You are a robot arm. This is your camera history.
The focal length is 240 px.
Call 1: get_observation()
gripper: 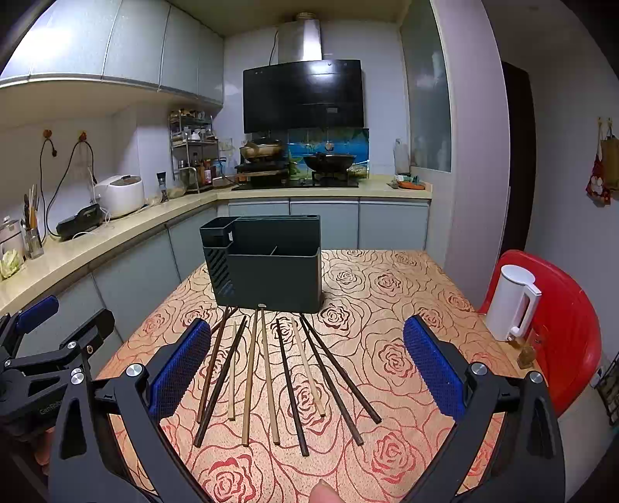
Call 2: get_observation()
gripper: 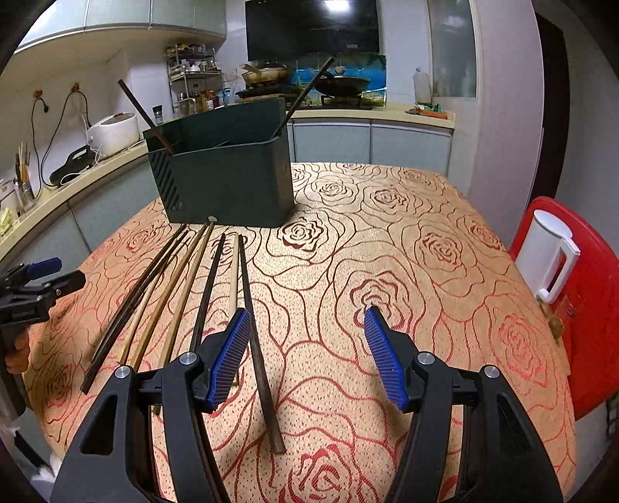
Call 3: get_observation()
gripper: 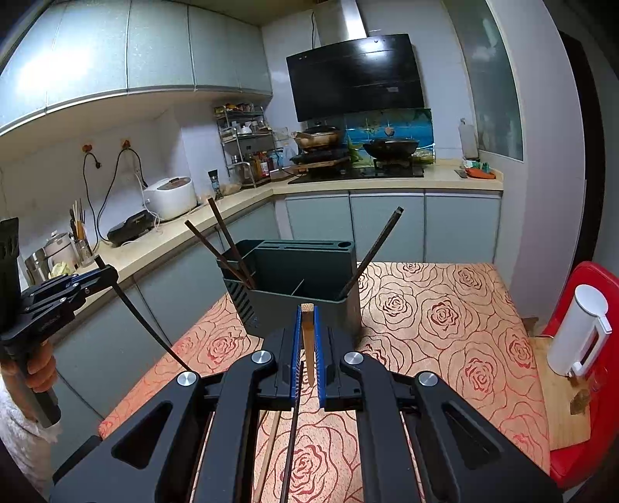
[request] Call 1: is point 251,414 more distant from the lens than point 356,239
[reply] No
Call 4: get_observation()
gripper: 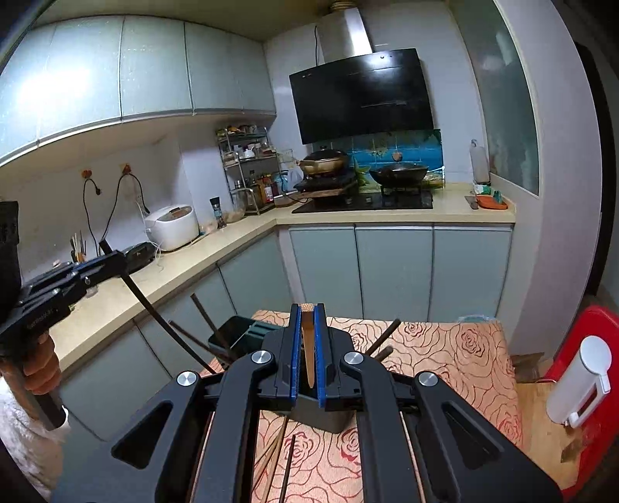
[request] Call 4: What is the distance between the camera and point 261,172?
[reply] 1578 millimetres
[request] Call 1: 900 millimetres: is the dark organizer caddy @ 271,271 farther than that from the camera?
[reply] No
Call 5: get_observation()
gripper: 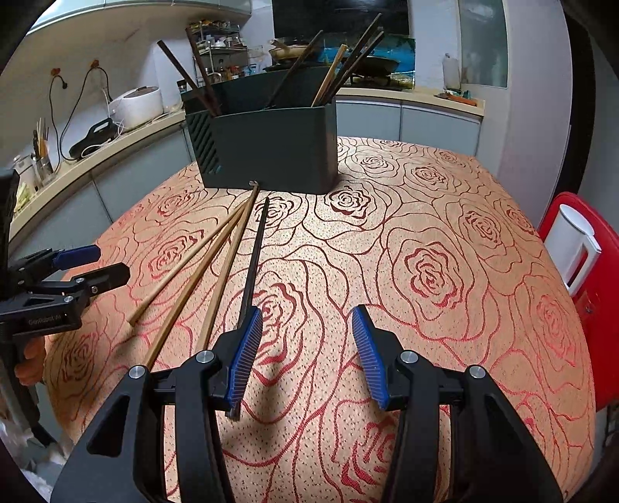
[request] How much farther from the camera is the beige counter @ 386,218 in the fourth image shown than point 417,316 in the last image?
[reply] 847 millimetres
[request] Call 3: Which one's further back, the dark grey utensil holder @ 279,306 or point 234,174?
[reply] Point 234,174
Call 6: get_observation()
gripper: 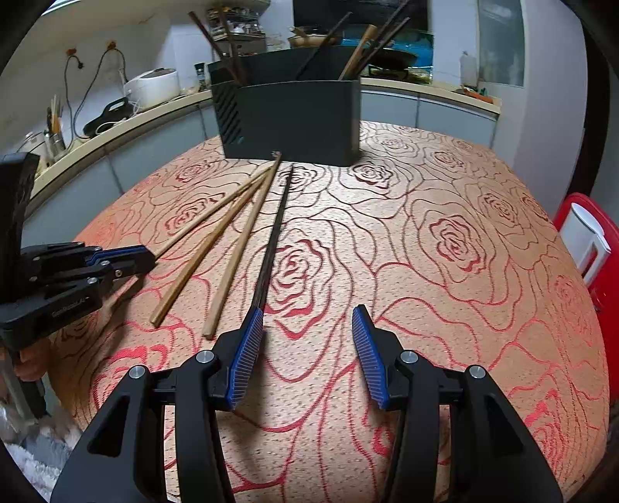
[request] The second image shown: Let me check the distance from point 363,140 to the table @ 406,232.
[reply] 861 millimetres
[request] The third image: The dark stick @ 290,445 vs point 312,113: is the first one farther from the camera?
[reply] No
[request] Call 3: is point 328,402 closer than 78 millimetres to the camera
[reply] Yes
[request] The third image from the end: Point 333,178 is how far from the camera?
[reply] 1236 millimetres
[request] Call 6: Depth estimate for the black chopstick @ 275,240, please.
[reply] 188 millimetres
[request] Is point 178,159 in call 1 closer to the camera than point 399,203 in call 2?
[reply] No
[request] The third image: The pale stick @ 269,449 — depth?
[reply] 216 millimetres
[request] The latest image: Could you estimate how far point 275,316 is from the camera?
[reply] 139 millimetres
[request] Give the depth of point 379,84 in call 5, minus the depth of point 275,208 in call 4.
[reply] -475 millimetres
